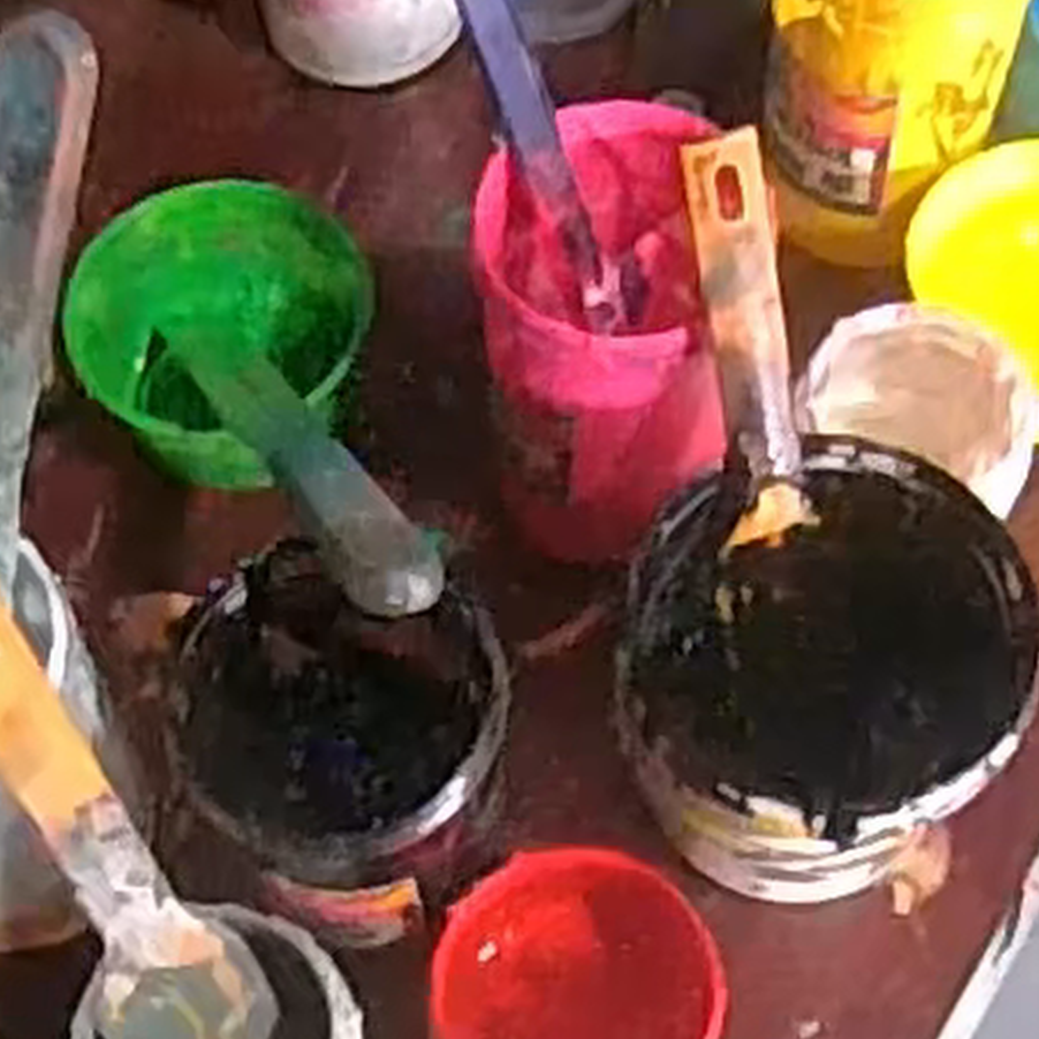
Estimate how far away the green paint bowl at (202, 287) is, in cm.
67.7
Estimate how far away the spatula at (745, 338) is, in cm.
52.0
